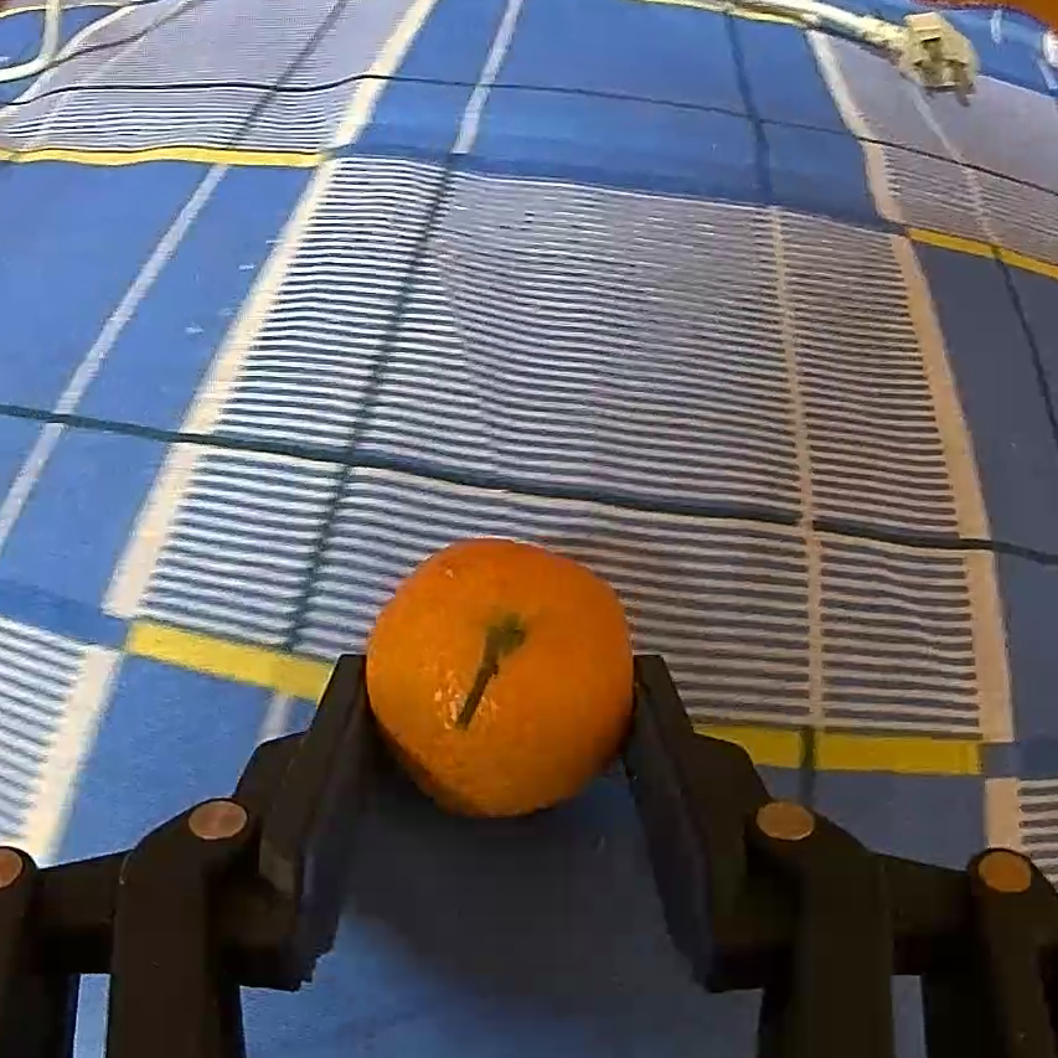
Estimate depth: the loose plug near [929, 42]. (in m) 0.242
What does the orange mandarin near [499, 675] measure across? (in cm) 3.7
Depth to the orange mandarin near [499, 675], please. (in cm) 9.6
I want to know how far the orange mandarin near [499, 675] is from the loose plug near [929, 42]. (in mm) 307
